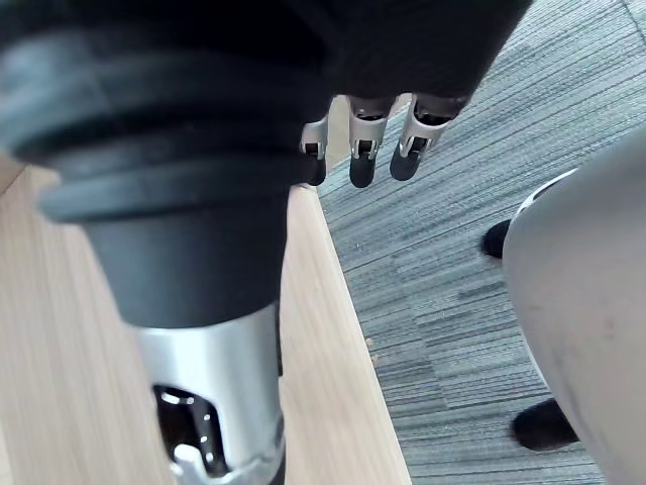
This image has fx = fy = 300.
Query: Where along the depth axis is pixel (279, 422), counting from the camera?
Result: about 6.2 centimeters
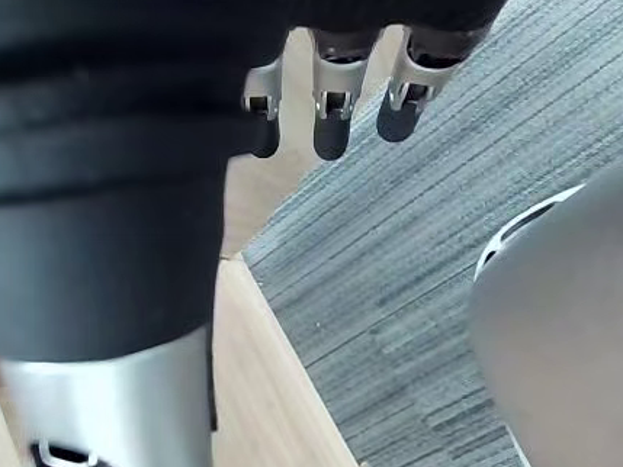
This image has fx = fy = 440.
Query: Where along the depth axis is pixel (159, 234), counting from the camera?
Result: about 4.8 centimeters
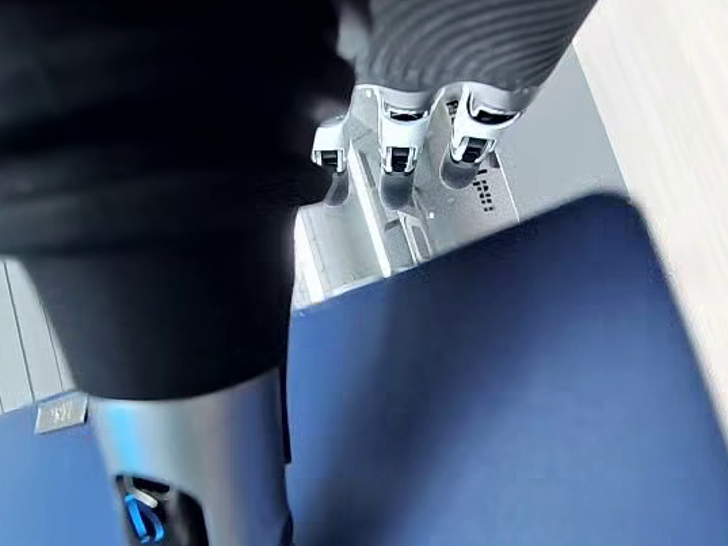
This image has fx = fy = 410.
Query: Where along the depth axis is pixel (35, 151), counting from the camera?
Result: about 5.1 centimeters
